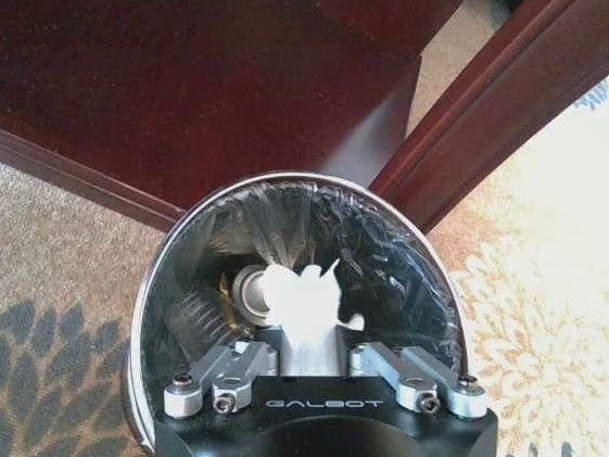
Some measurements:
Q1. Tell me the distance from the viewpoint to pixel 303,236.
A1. It's about 35.9 cm away.

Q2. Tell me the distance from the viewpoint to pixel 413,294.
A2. It's about 34.6 cm away.

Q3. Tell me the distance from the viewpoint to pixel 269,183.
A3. It's about 30.1 cm away.

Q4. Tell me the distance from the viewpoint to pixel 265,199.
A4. It's about 31.1 cm away.

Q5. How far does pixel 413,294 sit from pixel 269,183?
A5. I get 14.8 cm.

